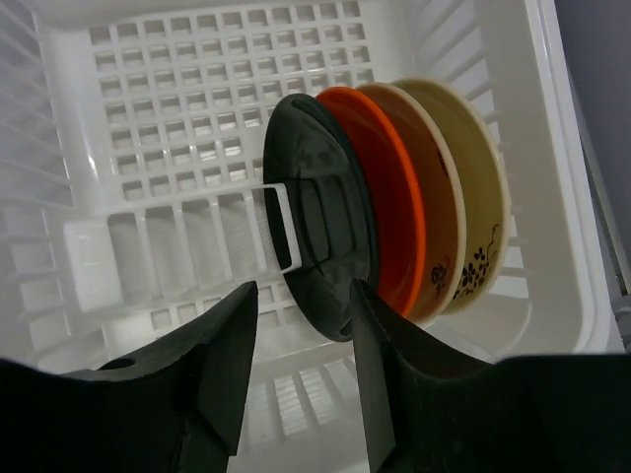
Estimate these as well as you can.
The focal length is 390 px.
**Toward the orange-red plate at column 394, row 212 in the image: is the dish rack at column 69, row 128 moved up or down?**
Down.

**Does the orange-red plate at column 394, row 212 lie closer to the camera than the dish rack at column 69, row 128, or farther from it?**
Closer.

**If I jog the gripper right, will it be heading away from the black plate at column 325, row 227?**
No.

